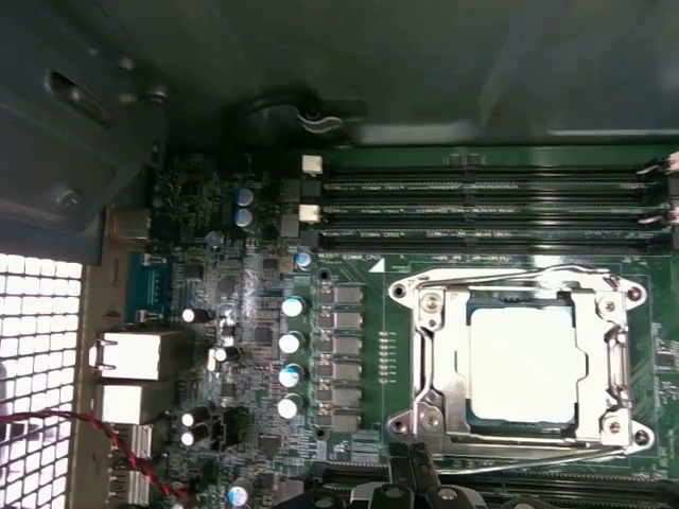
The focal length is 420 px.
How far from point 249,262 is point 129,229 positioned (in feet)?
0.158

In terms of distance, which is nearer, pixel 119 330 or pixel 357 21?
pixel 357 21

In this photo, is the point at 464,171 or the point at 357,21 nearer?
the point at 357,21

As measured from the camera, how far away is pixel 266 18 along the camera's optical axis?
10.9cm

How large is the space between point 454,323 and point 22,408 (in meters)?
0.151

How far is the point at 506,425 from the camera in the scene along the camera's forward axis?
0.163 metres

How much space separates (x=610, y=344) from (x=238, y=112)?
0.552 feet

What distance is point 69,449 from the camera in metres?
0.147

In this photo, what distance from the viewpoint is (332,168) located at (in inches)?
7.08

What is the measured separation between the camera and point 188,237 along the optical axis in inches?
7.21

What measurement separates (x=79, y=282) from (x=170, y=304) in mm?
38

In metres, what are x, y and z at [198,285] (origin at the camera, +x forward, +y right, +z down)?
(0.180, -0.060, 0.011)

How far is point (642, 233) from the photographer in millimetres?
167

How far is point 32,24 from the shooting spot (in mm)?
95

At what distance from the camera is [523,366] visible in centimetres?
16.1

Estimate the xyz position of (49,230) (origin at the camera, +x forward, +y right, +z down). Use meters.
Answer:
(0.133, -0.092, -0.010)

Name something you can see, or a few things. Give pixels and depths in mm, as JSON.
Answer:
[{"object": "cpu cover", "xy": [519, 293], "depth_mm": 169}]

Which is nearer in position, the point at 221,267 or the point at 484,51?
the point at 484,51
